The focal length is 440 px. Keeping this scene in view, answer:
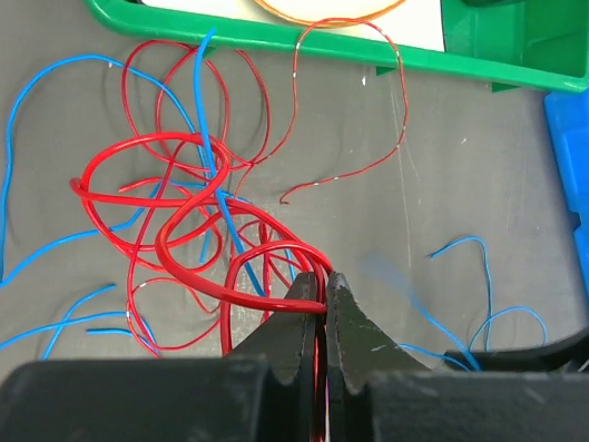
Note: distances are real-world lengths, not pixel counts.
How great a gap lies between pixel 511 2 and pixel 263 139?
223mm

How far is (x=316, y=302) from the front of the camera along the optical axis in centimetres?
11.3

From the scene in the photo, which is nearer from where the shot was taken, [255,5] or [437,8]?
[255,5]

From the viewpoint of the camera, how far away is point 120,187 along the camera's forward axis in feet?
0.819

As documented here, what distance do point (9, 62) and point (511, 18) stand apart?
1.257 ft

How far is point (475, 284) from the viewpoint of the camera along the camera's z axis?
0.392 metres

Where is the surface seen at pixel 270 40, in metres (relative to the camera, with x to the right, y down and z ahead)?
(-0.012, -0.088, 0.215)

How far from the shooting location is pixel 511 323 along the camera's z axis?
1.384ft

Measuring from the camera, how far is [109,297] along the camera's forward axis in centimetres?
25.3

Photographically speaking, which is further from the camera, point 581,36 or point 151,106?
point 581,36

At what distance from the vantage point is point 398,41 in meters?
0.293

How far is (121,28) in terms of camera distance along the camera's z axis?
188 mm

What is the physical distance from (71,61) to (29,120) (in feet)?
0.123

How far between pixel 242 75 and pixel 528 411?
0.271 m

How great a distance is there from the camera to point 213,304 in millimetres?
281

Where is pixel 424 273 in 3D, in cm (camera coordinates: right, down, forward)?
(11.0, 4.4, 36.2)

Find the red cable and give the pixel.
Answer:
(169, 238)

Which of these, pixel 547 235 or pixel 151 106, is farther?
pixel 547 235
